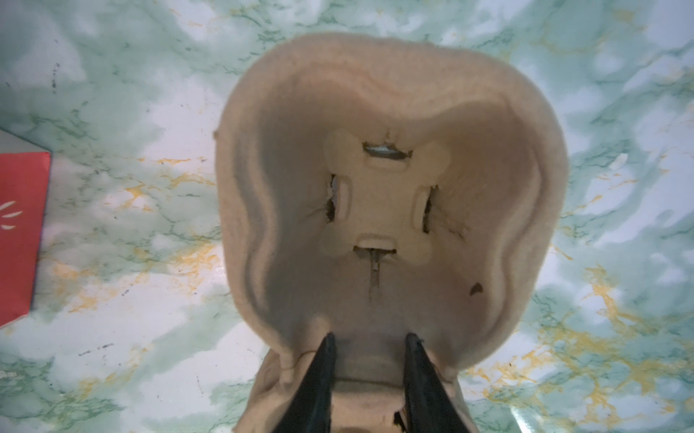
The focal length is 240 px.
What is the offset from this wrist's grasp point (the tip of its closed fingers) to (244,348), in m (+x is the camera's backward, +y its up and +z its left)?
(-0.071, -0.037, 0.081)

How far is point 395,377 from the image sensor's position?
0.09 meters

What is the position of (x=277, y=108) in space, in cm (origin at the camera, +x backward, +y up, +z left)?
(-6.8, 2.7, 2.3)

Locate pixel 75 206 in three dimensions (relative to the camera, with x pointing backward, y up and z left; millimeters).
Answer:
(-139, 3, 165)

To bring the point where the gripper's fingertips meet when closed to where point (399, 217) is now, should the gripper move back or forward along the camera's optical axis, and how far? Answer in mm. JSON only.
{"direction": "forward", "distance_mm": 25}

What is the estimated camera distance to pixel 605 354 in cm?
17.9

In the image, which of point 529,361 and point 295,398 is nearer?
point 295,398

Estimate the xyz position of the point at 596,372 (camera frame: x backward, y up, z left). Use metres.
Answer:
(-0.183, -0.115, -0.179)

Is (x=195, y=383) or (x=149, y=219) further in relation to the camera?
(x=195, y=383)

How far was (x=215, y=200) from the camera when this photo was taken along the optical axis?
0.14m

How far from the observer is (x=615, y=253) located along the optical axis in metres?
0.16

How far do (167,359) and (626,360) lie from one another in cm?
33.4

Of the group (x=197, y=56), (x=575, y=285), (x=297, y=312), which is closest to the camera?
(x=297, y=312)

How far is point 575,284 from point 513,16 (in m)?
0.16

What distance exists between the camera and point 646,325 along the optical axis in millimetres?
174

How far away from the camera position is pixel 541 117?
6.2 centimetres

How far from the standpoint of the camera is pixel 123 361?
0.17 metres

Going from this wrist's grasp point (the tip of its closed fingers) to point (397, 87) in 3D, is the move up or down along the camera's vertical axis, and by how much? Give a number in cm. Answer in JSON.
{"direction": "up", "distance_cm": 8.0}

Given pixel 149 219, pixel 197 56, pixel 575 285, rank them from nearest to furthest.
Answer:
pixel 197 56
pixel 149 219
pixel 575 285

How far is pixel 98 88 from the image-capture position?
124 millimetres

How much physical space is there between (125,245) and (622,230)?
31.0 centimetres

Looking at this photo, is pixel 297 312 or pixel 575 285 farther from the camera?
pixel 575 285

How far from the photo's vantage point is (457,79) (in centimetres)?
6.1

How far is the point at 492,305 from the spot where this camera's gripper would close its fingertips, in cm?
5.0

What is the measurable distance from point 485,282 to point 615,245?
146 millimetres

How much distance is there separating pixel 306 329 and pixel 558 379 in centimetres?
20.8

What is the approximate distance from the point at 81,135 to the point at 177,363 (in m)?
0.14
